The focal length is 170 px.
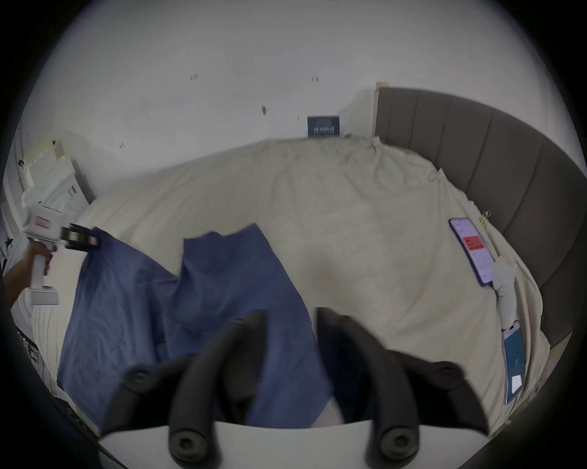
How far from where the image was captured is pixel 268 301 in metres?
0.230

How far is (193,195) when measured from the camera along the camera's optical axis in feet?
1.534

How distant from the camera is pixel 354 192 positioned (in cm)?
40.2

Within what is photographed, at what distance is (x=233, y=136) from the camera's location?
87.1 centimetres

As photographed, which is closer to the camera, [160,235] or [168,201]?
[160,235]

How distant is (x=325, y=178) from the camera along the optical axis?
1.518ft

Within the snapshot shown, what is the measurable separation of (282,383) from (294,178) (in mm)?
464

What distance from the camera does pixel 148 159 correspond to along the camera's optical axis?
0.834 meters

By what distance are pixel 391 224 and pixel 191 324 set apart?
398 mm

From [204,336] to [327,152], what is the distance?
0.677 metres

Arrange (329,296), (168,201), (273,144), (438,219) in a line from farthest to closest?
(273,144), (168,201), (438,219), (329,296)

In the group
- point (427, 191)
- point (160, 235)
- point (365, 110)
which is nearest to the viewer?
point (160, 235)

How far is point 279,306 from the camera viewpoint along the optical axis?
0.737ft

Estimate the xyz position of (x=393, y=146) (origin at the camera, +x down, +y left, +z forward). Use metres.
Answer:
(-0.372, -0.419, 0.589)

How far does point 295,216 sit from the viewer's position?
0.360m

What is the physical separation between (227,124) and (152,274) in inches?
35.51

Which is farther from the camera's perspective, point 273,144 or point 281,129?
point 281,129

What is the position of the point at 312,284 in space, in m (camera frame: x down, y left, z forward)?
(0.074, -0.028, 0.254)

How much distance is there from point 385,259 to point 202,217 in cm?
40.5

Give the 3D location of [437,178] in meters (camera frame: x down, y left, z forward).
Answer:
(-0.173, -0.438, 0.390)

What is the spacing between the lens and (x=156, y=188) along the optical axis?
561 mm

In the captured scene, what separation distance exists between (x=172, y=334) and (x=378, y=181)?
56.7 cm

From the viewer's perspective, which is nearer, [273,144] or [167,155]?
[273,144]
